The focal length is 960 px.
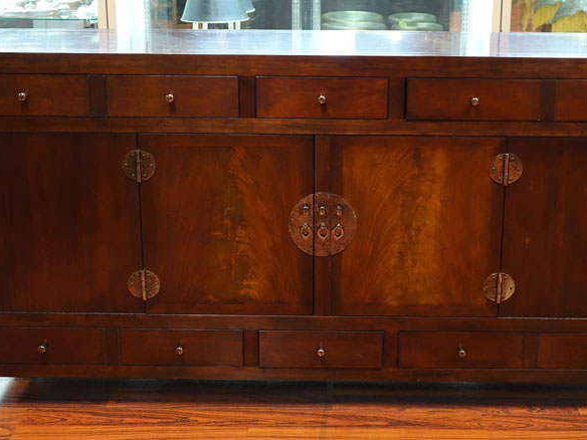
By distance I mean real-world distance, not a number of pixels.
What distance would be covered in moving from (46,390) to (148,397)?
28 cm

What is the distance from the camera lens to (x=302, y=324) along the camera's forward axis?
95.9 inches

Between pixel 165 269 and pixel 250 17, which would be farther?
pixel 250 17

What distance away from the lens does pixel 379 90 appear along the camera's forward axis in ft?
7.30

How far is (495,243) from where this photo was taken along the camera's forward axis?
235cm

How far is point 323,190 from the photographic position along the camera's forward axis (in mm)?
2327

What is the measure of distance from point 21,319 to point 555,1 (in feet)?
9.46

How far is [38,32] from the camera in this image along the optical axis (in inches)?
103

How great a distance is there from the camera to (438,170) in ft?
7.53

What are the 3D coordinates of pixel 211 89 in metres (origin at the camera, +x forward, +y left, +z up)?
(2.24, 0.19, 0.30)

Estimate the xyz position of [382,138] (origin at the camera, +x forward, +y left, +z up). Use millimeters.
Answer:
(2273, -211, 194)

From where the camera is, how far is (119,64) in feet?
7.31

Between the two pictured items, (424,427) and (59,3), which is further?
(59,3)

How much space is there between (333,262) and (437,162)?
1.18ft

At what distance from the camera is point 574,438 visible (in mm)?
2360

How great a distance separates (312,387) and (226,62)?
94cm

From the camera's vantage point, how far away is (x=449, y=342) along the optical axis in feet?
7.98

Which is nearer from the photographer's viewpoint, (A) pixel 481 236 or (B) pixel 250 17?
(A) pixel 481 236

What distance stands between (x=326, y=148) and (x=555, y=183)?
0.56 meters

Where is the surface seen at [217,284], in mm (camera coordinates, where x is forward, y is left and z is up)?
(2413, 190, -162)

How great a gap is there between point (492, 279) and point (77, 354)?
1.07 metres
